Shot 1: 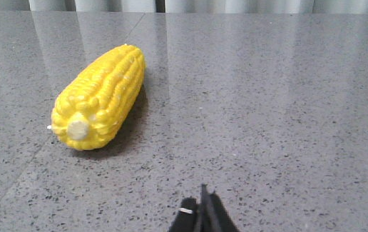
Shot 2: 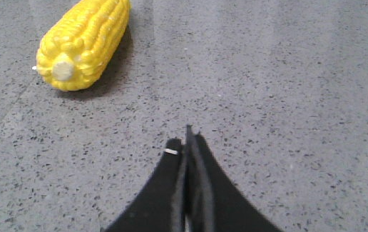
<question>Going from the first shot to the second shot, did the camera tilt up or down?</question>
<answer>down</answer>
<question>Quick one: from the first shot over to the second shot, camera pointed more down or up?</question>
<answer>down</answer>
